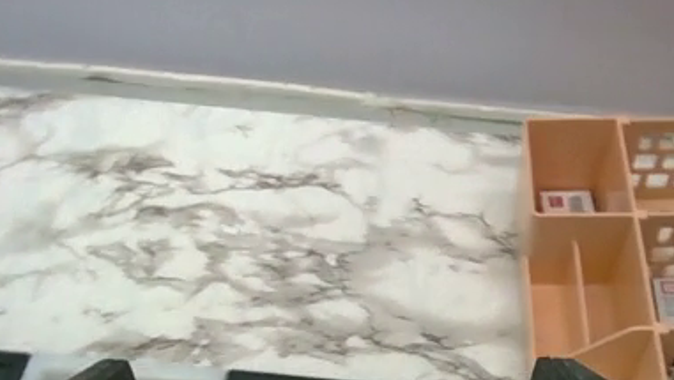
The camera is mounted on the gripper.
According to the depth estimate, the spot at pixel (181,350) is 533 mm from the camera.
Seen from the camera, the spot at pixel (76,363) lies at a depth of 451 mm.
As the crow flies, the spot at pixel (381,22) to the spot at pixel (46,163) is 305 mm.
